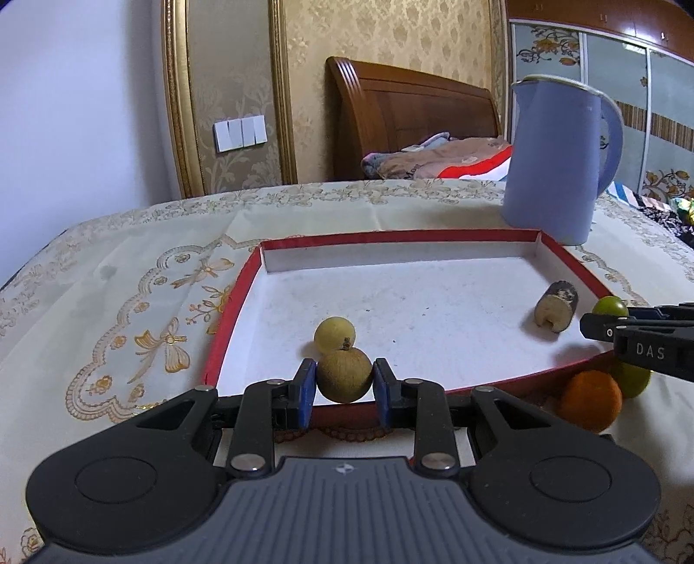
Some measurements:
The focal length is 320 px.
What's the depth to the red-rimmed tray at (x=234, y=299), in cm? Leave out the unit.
23.8
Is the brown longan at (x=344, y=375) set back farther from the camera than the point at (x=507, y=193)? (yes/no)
No
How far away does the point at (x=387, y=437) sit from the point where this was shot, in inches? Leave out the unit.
6.7
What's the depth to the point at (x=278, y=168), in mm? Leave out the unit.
1009
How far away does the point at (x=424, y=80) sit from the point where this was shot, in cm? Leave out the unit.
139.8
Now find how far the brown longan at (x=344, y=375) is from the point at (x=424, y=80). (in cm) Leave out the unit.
173.5
